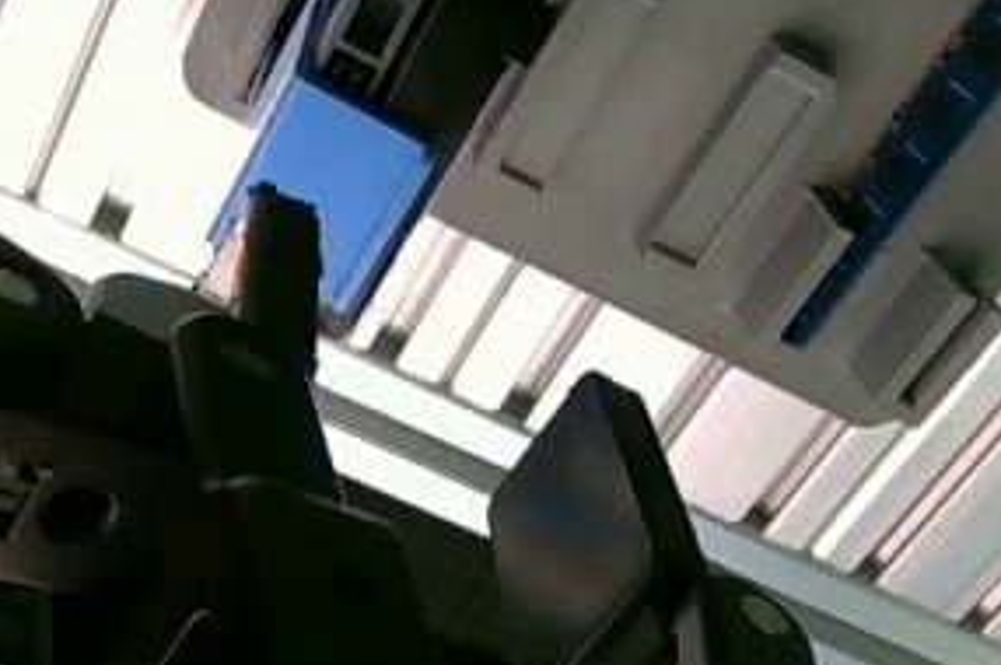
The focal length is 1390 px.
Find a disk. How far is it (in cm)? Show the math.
Pixel: (334, 166)
Edges: (254, 154), (396, 238)
Apparent size = √((396 - 254)² + (238 - 154)²) = 165 px
Real size ≈ 2.1 cm
Depth = focal length · real size / apparent size = 1390 · 2.1 / 165 = 17.7 cm
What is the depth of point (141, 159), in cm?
34.1
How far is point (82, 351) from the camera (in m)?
0.11
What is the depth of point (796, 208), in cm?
33.1
